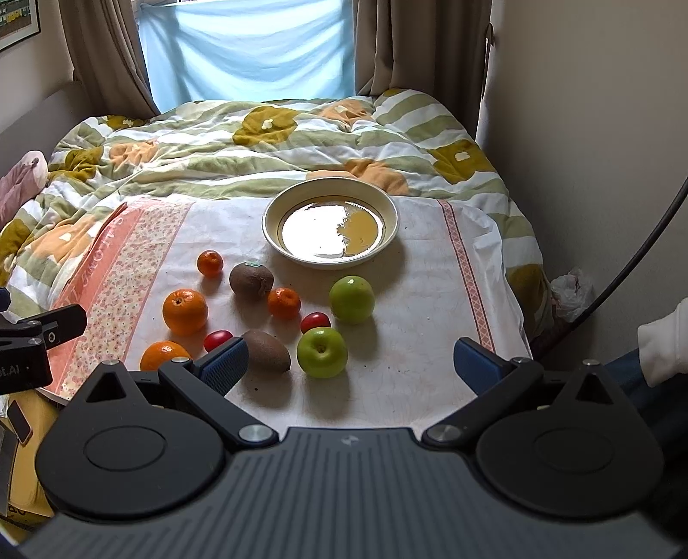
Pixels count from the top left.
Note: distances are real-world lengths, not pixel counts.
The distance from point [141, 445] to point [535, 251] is 80.6 cm.
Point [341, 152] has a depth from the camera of 96.7 cm.
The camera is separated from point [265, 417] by 30.2 cm.
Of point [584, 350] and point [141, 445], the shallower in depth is point [141, 445].
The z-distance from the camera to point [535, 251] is 67.9 cm.
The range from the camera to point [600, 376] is 6.7 cm.
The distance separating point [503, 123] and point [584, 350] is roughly 96.5 cm.
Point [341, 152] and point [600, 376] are 98.2 cm apart.
